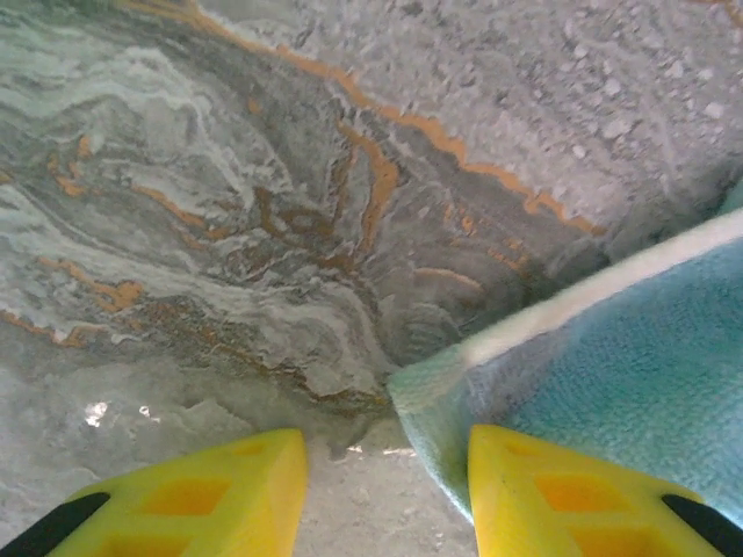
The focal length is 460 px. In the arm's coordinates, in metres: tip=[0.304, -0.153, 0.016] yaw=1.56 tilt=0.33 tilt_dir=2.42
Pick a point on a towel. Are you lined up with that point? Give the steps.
Towel: at (620, 370)
Where the gripper would land: (381, 444)
Error right in the picture ≈ 0.051 m
Error up in the picture ≈ 0.015 m
Picture right, in the arm's axes = (cos(yaw), sin(yaw)) = (cos(1.56), sin(1.56)) = (0.011, 1.000)
Picture up, in the arm's axes = (-sin(yaw), cos(yaw)) = (-1.000, 0.011)
Move = error right × picture right + error up × picture up = 0.051 × (0.011, 1.000) + 0.015 × (-1.000, 0.011) = (-0.014, 0.051) m
Goal = tip + move = (0.304, -0.153) + (-0.014, 0.051) = (0.290, -0.102) m
Distance to move = √((-0.014)² + 0.051²) = 0.053 m
Lined up (within 0.02 m)? 0.053 ≥ 0.02, so no
